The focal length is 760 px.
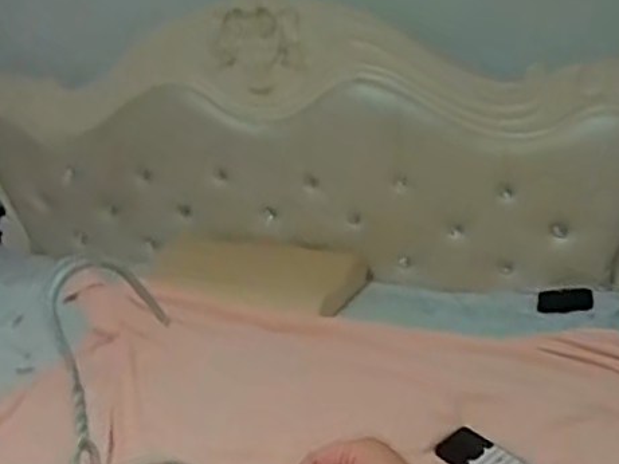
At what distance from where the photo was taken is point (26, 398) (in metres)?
1.354

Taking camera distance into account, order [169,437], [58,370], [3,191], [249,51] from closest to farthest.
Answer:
[169,437] < [58,370] < [249,51] < [3,191]

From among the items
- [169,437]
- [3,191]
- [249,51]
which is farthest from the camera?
[3,191]

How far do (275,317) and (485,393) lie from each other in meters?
0.383

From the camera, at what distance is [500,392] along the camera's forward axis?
46.17 inches

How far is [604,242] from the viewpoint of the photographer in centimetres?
138.3

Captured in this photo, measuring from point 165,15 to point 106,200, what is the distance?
1.513ft

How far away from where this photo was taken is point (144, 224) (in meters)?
1.781

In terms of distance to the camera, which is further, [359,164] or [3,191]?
[3,191]

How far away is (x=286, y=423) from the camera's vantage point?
1233mm

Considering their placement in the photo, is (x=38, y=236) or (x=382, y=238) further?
(x=38, y=236)

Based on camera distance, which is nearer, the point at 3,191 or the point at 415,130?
the point at 415,130

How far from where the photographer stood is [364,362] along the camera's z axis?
49.16 inches

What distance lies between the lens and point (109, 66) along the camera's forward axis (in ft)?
5.481

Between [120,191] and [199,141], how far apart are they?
26.6 centimetres

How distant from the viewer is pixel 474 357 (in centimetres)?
122.8

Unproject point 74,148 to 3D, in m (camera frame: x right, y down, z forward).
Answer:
(-0.532, -0.189, 1.766)

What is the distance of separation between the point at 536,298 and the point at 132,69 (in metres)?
0.961

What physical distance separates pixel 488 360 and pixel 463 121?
44.9cm

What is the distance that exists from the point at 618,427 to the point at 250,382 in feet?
1.937

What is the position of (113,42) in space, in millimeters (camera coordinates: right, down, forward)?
(-410, -398, 1637)

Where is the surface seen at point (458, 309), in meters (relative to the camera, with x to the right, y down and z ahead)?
(0.278, 0.144, 1.389)

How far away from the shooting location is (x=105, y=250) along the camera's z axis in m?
1.849
